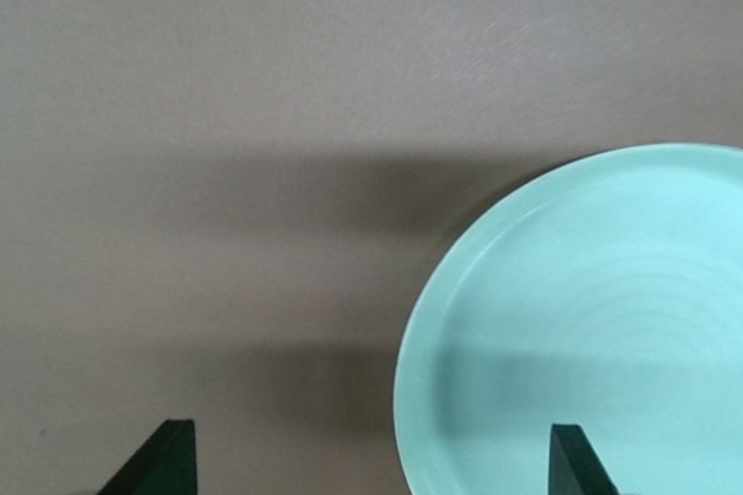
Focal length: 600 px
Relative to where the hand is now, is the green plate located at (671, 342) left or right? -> right
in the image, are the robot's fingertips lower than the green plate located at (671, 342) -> yes
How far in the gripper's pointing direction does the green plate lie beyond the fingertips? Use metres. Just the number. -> 0.05
